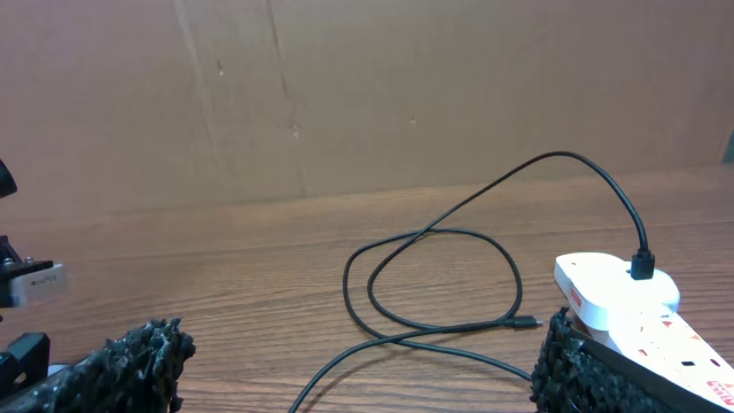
1. Give the 3D distance separating point x=579, y=102 and point x=52, y=85.
846 mm.
2. Determine whether point x=579, y=102 or point x=608, y=386 is closer to the camera.
Point x=608, y=386.
3. Which one's further back, point x=249, y=291 or point x=252, y=68?
Point x=252, y=68.
4. Give me the range from the camera to point x=484, y=172.
613 mm.
5. Can you tell me whether point x=501, y=301 or point x=52, y=85 is closer to the camera?
Point x=501, y=301.
6. distance point x=501, y=301 and point x=249, y=291
274 mm.
